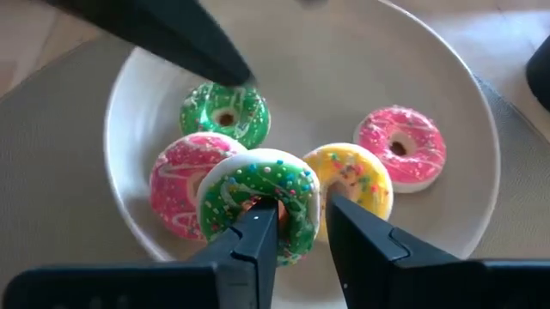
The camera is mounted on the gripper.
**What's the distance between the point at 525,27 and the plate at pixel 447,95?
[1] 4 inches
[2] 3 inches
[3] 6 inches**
[3] 6 inches

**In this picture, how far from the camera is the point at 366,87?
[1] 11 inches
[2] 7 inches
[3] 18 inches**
[2] 7 inches

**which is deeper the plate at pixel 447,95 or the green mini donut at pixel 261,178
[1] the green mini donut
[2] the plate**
[2] the plate

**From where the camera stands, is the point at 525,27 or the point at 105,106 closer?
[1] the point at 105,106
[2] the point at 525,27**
[1] the point at 105,106

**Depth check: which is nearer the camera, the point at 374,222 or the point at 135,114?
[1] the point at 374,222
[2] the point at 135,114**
[1] the point at 374,222

